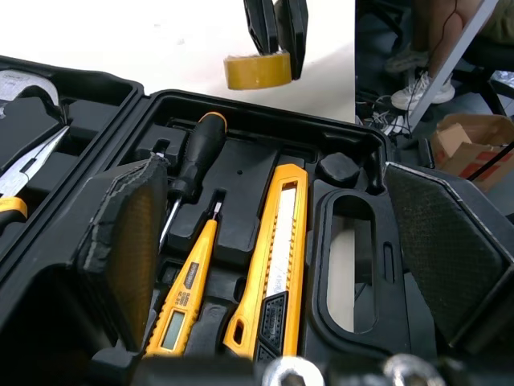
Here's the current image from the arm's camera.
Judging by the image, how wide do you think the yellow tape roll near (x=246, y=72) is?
0.8 in
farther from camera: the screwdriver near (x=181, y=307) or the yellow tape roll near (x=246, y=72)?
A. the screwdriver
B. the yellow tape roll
B.
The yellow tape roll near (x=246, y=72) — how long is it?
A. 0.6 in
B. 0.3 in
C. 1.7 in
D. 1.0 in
C.
